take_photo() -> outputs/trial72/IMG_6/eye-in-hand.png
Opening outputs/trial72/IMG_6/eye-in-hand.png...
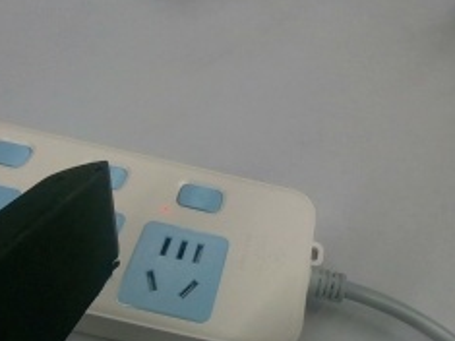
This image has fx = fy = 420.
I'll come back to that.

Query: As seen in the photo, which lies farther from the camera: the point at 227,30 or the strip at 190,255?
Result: My answer is the point at 227,30.
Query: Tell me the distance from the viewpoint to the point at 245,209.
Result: I'd say 7.2 inches.
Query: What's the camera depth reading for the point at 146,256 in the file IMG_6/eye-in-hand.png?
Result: Around 6.6 inches.
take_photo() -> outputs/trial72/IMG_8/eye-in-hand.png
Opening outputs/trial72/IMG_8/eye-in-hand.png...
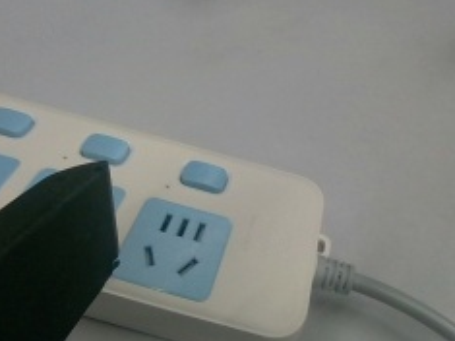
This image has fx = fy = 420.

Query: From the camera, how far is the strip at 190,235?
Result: 6.3 inches or so.
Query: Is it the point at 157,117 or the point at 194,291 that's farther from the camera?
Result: My answer is the point at 157,117.
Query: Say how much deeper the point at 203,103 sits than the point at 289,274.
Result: Depth difference is 3.8 inches.
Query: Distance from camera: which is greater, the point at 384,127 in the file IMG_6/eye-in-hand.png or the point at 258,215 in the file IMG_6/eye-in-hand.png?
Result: The farther one is the point at 384,127 in the file IMG_6/eye-in-hand.png.
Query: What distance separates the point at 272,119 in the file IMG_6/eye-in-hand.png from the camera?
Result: It's roughly 9.9 inches from the lens.
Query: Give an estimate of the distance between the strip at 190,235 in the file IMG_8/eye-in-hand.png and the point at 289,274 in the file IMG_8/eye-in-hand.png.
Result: Approximately 1.5 inches.
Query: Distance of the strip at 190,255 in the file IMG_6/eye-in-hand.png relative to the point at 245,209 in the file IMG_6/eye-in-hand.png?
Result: Just about 1.2 inches.
